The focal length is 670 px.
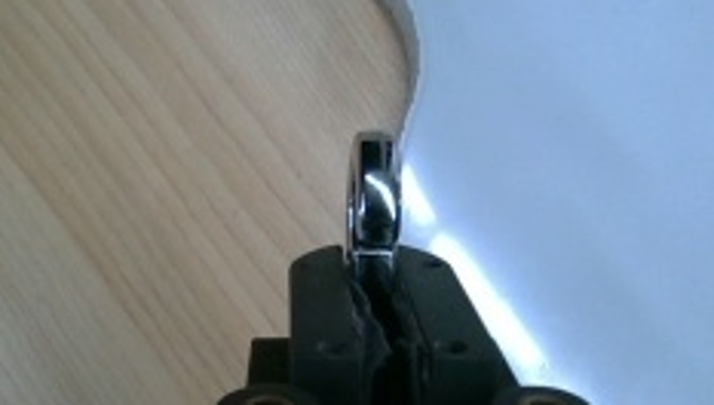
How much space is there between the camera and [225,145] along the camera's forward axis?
0.759 ft

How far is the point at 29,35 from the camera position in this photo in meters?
0.23

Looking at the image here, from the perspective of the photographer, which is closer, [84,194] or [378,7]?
[84,194]

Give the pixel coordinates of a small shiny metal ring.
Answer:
(372, 197)

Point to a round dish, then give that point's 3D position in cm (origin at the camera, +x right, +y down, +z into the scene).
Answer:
[672, 185], at (10.3, -0.5, 22.7)

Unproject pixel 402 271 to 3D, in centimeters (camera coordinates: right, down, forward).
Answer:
(0.7, 1.1, 10.3)

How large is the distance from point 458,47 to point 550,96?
1.37 inches

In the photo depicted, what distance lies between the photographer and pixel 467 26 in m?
0.23

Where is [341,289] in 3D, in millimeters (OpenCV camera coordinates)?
(-2, 13, 98)

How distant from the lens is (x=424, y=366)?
0.262ft

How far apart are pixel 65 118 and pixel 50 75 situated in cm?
1.7

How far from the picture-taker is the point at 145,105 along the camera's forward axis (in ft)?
0.76

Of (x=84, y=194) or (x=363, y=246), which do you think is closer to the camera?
(x=363, y=246)

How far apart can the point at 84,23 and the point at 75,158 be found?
50mm

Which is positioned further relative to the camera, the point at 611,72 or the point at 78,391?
the point at 611,72

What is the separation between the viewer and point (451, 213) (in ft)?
0.72

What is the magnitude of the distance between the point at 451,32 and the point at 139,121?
11.1 centimetres

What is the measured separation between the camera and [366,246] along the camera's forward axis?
10.4cm

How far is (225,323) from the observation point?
0.22 metres
